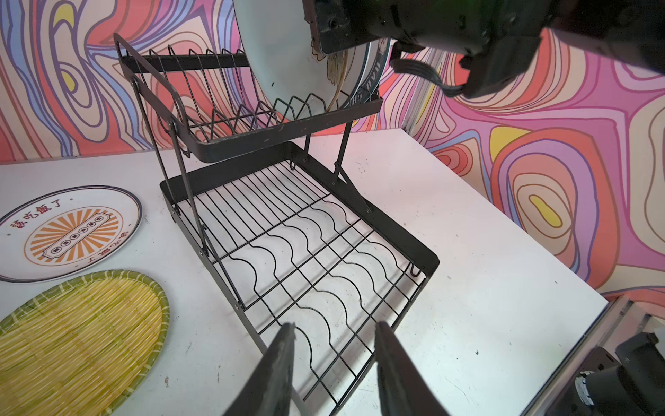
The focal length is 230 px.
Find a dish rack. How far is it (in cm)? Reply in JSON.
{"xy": [306, 256], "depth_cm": 40.9}
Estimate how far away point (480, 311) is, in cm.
41.4
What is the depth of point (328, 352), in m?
0.319
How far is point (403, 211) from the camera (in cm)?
56.1
